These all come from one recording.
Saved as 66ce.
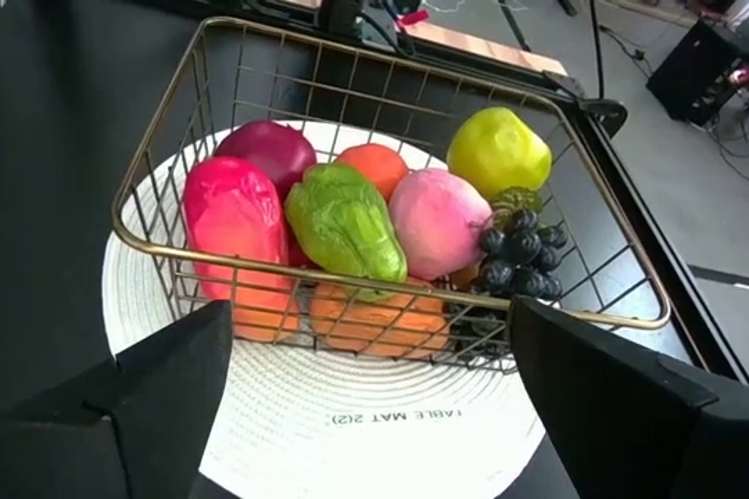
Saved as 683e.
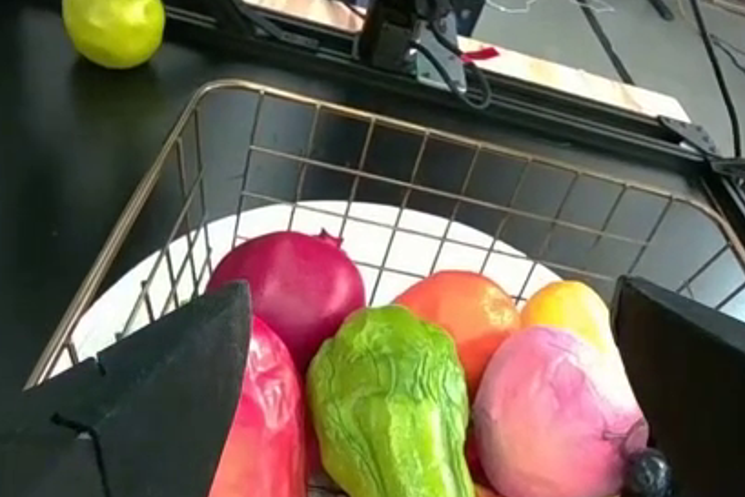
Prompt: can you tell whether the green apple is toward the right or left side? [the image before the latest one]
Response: Right

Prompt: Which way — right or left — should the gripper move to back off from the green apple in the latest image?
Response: Right

